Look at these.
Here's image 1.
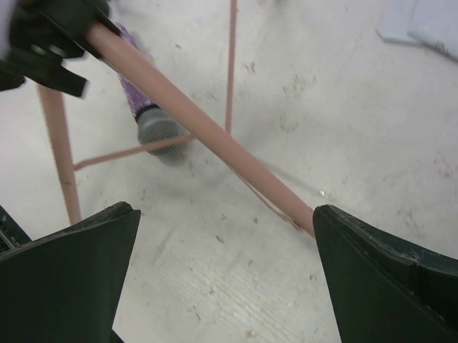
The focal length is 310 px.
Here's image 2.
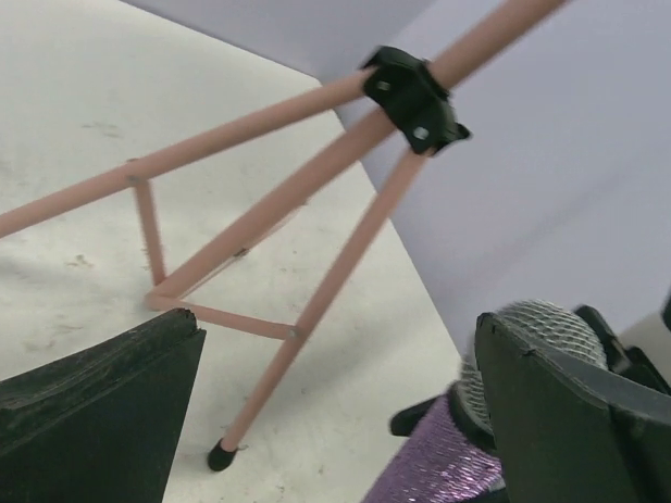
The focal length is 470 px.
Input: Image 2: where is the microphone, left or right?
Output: Right.
